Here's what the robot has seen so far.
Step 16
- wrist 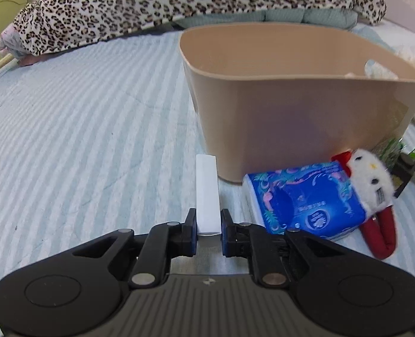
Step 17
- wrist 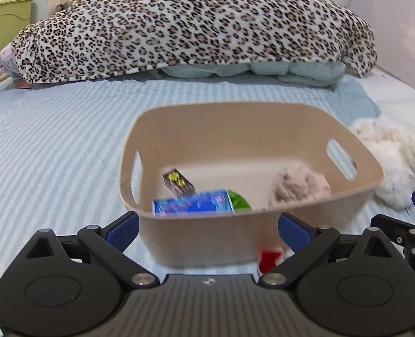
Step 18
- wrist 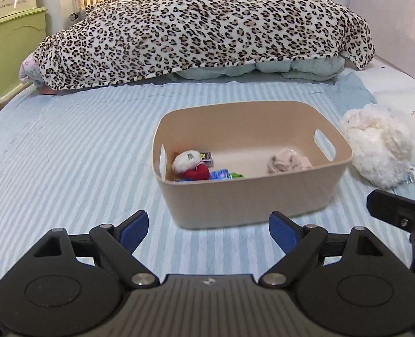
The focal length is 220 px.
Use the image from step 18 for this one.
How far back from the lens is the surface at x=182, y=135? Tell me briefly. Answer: Estimated at 43.5 centimeters.
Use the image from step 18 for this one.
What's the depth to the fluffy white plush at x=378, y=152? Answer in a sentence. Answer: I'd say 34.1 centimeters.
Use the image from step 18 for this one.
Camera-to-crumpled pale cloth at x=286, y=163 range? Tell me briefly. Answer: Estimated at 34.6 centimeters.
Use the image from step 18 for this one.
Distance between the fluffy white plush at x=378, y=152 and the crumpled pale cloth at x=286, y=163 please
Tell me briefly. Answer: 20.5 centimeters
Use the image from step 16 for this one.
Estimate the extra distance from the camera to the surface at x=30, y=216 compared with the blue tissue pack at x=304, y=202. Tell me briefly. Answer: Looks like 3.3 centimeters.
